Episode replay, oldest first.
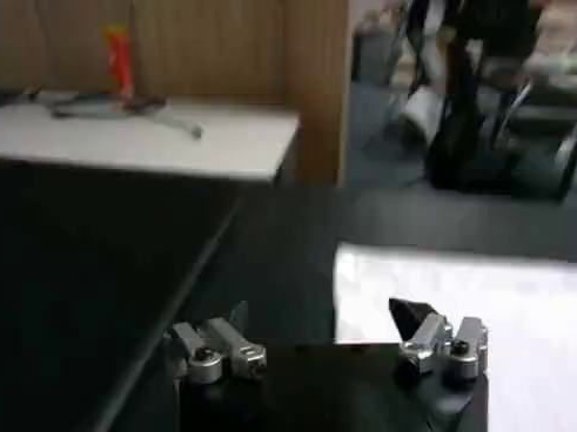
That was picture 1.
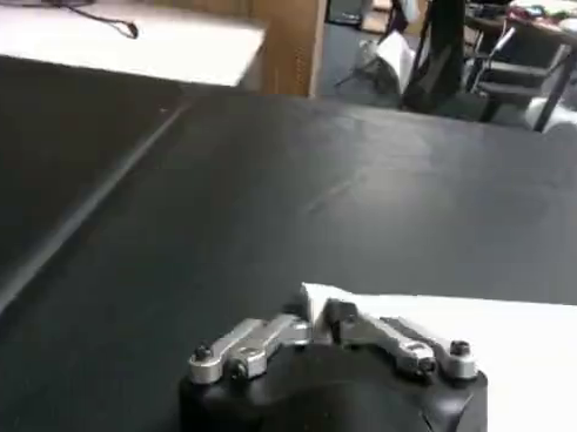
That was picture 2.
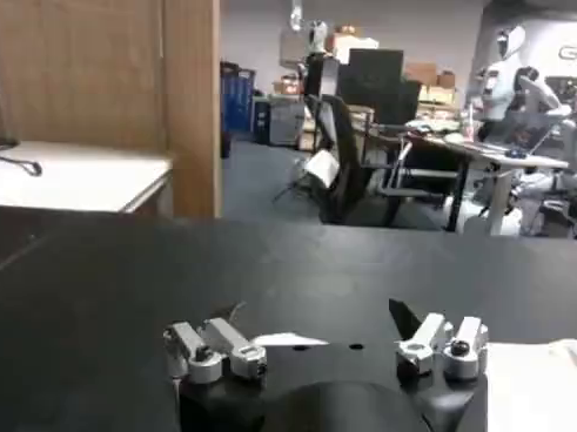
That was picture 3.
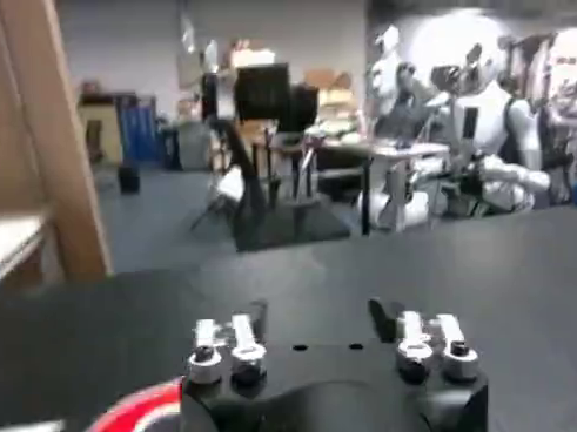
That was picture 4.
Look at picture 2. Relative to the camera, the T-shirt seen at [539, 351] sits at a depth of 21.0 cm.
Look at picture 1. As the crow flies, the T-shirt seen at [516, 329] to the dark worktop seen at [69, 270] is 49.8 cm.
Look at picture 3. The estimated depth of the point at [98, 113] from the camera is 132.5 cm.
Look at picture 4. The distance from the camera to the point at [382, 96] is 298.6 cm.
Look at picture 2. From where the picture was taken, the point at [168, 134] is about 40.3 cm away.
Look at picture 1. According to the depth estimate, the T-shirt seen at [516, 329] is 38.2 cm from the camera.
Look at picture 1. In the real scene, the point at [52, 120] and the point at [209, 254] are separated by 83.2 cm, point to point.
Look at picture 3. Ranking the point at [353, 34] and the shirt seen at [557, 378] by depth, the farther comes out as the point at [353, 34].
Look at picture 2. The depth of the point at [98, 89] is 47.7 cm.
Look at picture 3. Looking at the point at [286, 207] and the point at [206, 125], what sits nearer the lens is the point at [206, 125].
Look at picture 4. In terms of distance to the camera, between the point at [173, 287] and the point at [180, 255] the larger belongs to the point at [180, 255].
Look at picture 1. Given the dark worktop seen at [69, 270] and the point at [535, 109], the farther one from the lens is the point at [535, 109].
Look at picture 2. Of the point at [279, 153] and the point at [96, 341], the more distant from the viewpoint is the point at [279, 153].
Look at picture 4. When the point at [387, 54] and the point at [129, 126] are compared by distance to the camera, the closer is the point at [387, 54].
